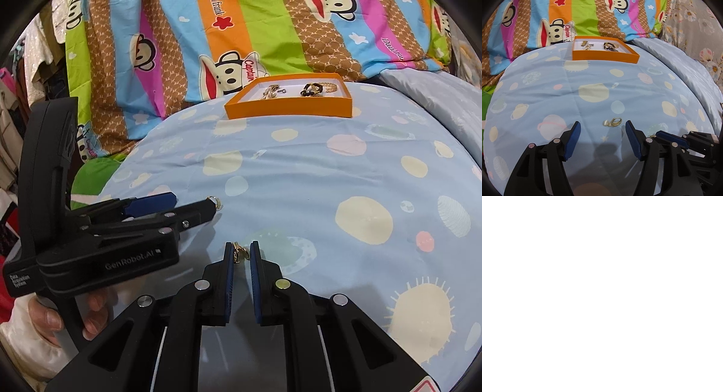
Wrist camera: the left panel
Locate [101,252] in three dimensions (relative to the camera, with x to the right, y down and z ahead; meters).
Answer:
(-0.065, 0.022, 0.066)

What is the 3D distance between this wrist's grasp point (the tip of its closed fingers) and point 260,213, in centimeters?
4.2

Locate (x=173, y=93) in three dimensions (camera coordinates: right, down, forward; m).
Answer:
(-0.238, -0.378, 0.534)

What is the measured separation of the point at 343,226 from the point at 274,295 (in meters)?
0.080

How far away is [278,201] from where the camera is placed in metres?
0.158

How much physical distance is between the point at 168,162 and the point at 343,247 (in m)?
0.263

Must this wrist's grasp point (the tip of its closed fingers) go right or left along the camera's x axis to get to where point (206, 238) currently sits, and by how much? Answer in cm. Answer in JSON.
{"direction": "left", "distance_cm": 3.2}

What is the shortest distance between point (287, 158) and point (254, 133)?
81 mm

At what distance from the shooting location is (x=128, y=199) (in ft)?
0.532

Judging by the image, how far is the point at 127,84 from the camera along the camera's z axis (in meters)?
0.457

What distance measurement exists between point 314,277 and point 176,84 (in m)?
0.684

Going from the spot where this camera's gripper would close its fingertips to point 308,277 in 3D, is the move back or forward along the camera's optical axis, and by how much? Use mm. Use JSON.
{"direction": "back", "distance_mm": 20}

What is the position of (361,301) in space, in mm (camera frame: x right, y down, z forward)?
(73, 60, 86)

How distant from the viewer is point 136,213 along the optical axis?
165 millimetres

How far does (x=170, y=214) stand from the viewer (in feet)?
0.377

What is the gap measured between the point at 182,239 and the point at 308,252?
0.109 m

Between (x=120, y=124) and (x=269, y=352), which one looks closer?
(x=269, y=352)

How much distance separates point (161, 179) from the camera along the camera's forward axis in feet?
0.802

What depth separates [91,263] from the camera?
0.062m

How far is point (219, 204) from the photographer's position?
0.565ft

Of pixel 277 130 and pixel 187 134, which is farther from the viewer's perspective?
pixel 187 134

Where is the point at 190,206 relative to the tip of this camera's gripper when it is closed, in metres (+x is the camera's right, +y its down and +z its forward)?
(-0.040, -0.034, 0.009)

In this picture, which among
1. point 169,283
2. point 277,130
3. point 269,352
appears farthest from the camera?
point 277,130

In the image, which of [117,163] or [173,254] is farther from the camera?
[117,163]

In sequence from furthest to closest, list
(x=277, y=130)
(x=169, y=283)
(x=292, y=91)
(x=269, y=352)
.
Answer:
(x=292, y=91), (x=277, y=130), (x=169, y=283), (x=269, y=352)

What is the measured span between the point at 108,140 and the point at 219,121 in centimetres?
48.8

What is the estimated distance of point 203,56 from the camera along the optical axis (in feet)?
1.406
